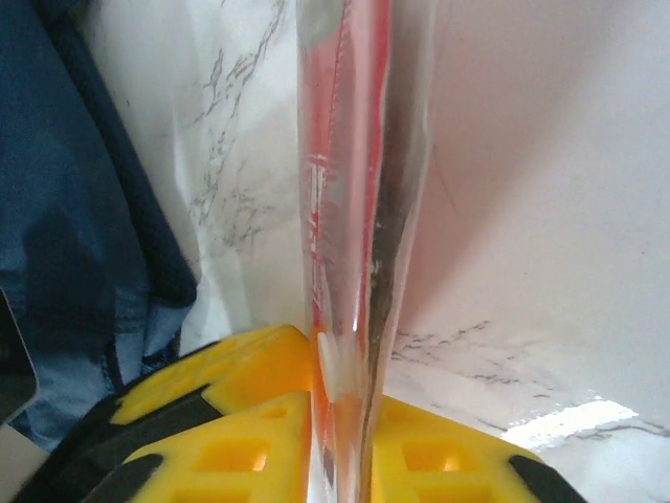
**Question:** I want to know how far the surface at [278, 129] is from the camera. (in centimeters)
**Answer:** 13.8 centimeters.

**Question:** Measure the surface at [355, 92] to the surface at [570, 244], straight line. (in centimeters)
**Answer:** 6.0 centimeters.

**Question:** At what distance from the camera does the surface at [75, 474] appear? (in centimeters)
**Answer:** 11.1 centimeters.

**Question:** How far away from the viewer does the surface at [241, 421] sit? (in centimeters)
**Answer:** 7.5 centimeters.

